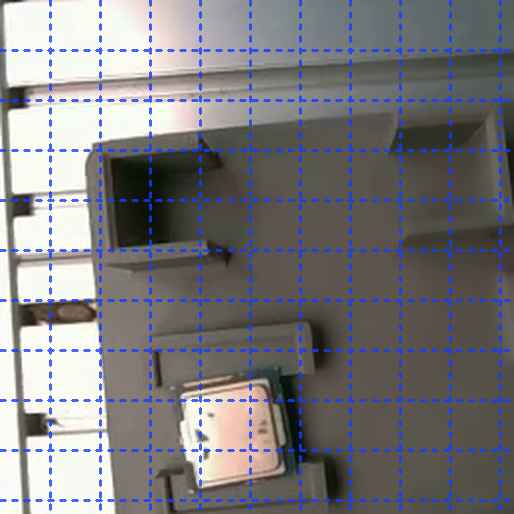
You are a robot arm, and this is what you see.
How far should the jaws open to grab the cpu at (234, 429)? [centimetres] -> 3.6 cm
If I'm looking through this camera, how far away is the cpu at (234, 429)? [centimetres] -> 26.2 cm
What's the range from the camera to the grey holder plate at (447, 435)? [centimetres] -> 27.5 cm
